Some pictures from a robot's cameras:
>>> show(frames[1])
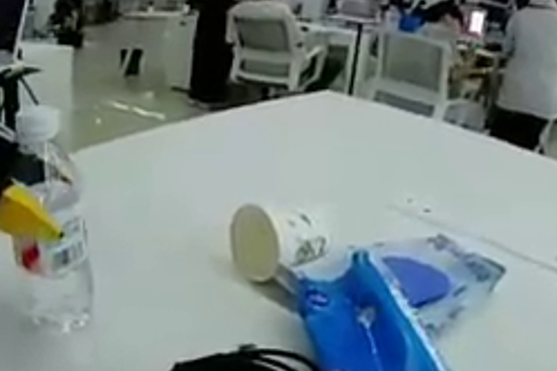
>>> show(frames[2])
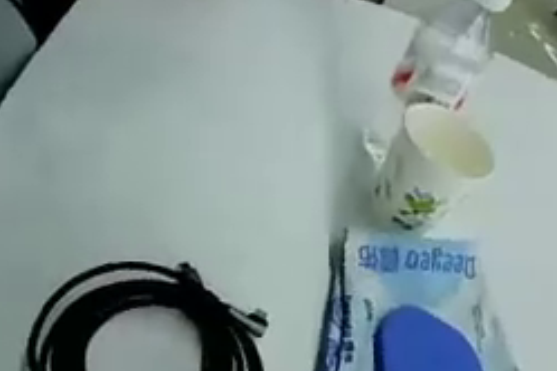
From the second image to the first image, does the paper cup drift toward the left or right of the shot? left
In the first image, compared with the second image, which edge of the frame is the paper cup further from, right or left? right
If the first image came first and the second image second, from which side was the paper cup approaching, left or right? left
